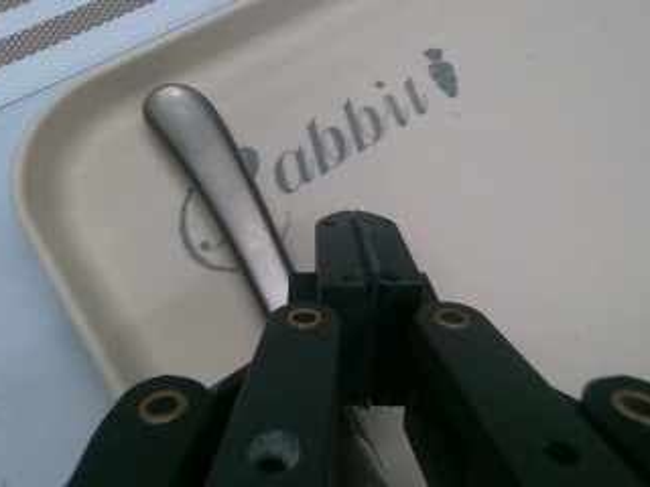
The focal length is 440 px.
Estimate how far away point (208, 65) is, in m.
0.135
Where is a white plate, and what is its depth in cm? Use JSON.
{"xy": [549, 177], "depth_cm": 12.9}
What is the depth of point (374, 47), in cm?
14.3
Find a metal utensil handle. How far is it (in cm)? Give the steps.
Pixel: (181, 116)
Edges: (207, 204), (250, 178)
Apparent span = sqrt((250 - 207)^2 + (204 - 178)^2) = 50 px
Real span ≈ 1.4 cm
Distance = focal length * real span / apparent span = 440 * 1.4 / 50 = 12.3 cm
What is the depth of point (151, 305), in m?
0.106
